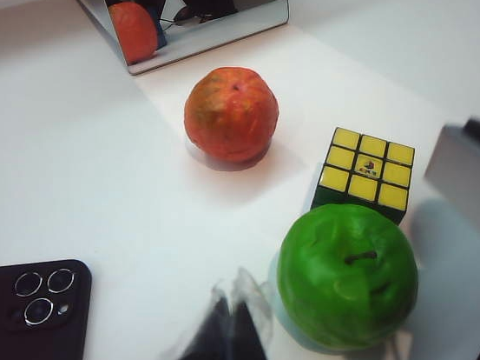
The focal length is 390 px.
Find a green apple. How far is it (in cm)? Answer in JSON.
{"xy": [348, 285], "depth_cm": 19.8}
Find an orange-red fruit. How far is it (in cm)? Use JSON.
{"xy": [231, 113], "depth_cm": 28.2}
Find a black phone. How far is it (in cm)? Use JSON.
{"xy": [27, 309], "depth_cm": 23.7}
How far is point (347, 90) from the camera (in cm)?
39.8
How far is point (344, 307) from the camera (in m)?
0.20
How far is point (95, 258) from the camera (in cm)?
27.1
